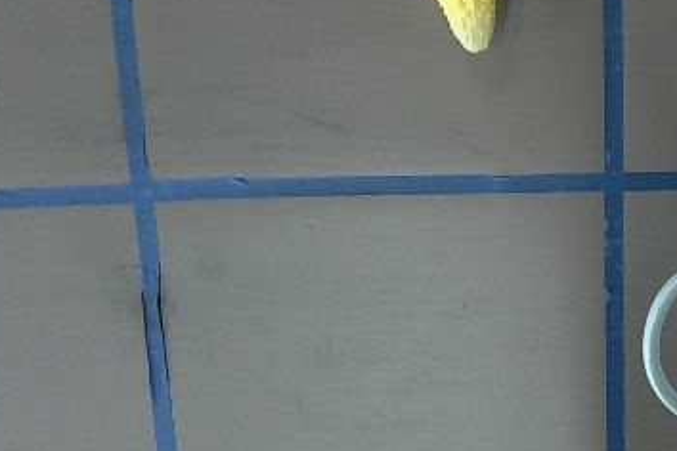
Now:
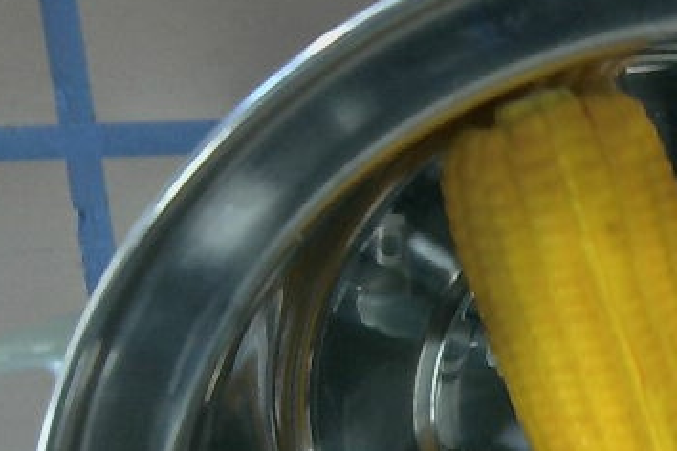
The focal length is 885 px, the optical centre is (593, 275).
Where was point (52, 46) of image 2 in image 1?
[607, 129]
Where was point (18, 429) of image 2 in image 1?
[552, 349]
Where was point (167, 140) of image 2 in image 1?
[660, 182]
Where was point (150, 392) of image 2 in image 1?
out of view
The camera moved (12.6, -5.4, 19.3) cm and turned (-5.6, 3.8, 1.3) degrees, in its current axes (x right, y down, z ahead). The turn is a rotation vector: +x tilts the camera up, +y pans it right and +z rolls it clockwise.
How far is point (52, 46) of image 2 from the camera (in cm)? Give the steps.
In image 1: (607, 129)
Lens distortion: small
Corrected for the turn = (607, 129) rotated by (5.6, -3.8, -1.3) degrees = (544, 39)
Shift in x = 544 - 52 = 492 px
Pixels from centre = 544 - 593 = -49 px
Depth = (focal length * move right - pixels from centre * move ahead) / shift = (885 * 12.6 - (-49) * 19.3) / 492 = (11151 - (-945.7)) / 492 = 12096.7 / 492 = 24.6 cm
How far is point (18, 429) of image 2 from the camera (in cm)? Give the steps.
In image 1: (552, 349)
Lens distortion: small
Corrected for the turn = (552, 349) rotated by (5.6, -3.8, -1.3) degrees = (494, 264)
Shift in x = 494 - 18 = 476 px
Pixels from centre = 494 - 593 = -99 px
Depth = (focal length * move right - pixels from centre * move ahead) / shift = (885 * 12.6 - (-99) * 19.3) / 476 = (11151 - (-1910.7)) / 476 = 13061.7 / 476 = 27.4 cm
